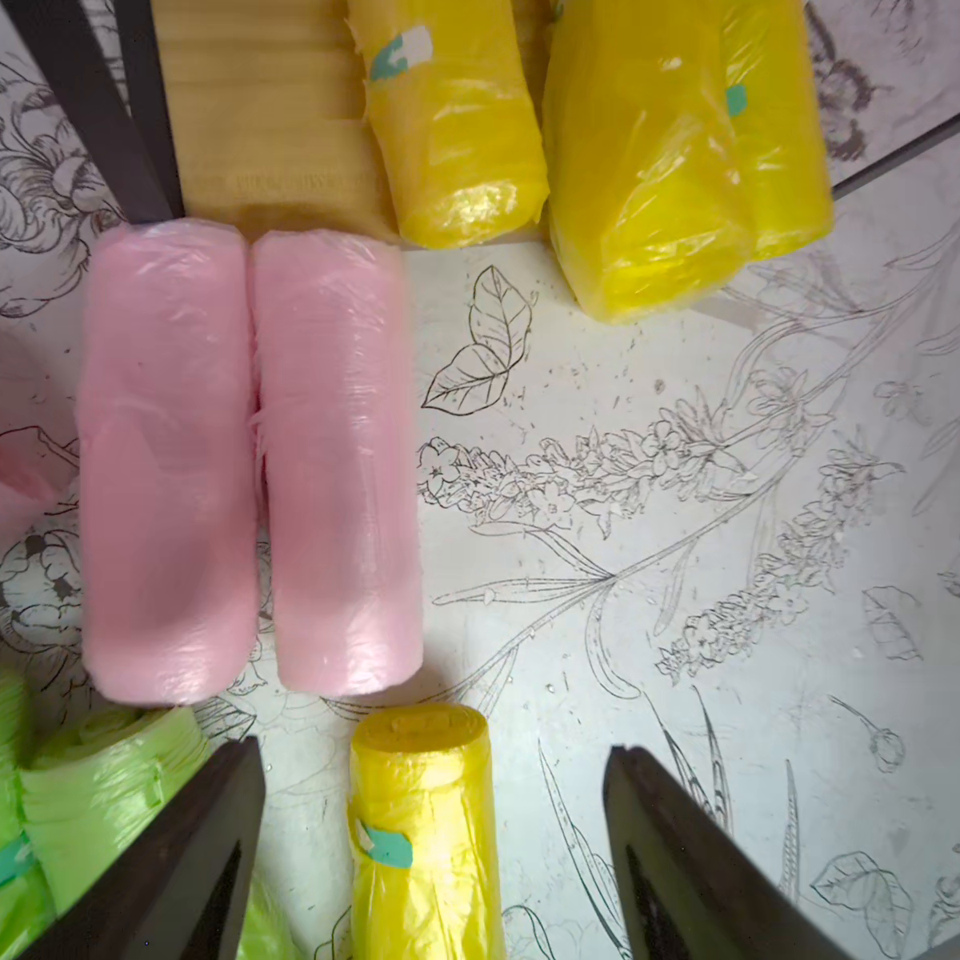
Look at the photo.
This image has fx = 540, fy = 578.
For the pink roll at 327,282 to come late in a sideways sweep across the picture, which side should the sweep start on, right or left?
right

If the camera turned away from the pink roll at 327,282 by mistake, from which edge of the view would the pink roll at 327,282 leave, right or left?
left

